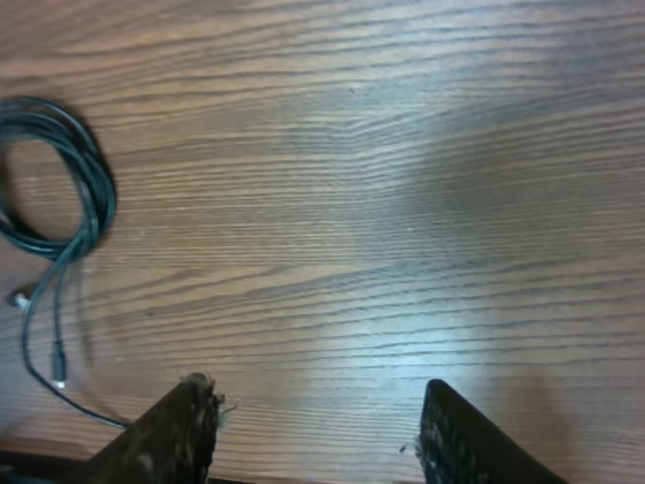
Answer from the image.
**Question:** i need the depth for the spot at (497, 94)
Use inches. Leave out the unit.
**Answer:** 9.1

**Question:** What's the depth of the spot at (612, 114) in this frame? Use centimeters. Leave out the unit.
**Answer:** 22.0

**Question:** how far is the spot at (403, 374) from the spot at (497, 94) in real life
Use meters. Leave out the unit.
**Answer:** 0.190

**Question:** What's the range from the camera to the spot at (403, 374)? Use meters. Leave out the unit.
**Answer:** 0.305

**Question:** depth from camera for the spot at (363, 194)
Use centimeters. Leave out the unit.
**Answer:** 26.9

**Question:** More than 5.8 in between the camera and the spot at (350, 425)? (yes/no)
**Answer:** yes

